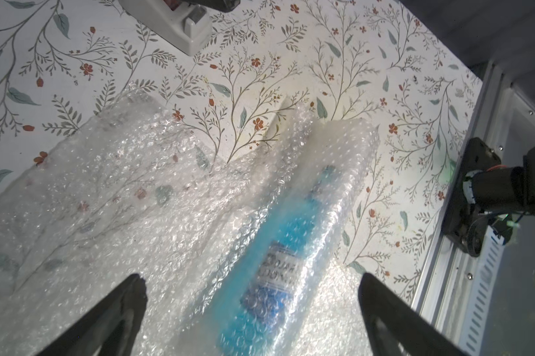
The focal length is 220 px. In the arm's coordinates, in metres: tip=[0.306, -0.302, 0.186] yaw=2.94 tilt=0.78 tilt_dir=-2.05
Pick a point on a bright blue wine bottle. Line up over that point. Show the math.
Bright blue wine bottle: at (274, 258)
Spot straight below the gripper: (212, 247)
Offset right in the image ≈ 0.057 m
Offset up in the image ≈ -0.007 m
Image right, in the arm's axes = (cos(yaw), sin(yaw)) = (cos(2.94), sin(2.94)) = (-0.980, 0.200)
Image up, in the arm's axes = (-sin(yaw), cos(yaw)) = (-0.200, -0.980)
Move = offset right × image right + offset up × image up = 0.057 × (-0.980, 0.200) + (-0.007) × (-0.200, -0.980) = (-0.054, 0.018) m
Goal = tip + move = (0.306, -0.302) + (-0.054, 0.018) = (0.252, -0.284) m
Distance to move = √((-0.054)² + 0.018²) = 0.057 m
Already lined up (within 0.02 m)? 0.057 ≥ 0.02, so no
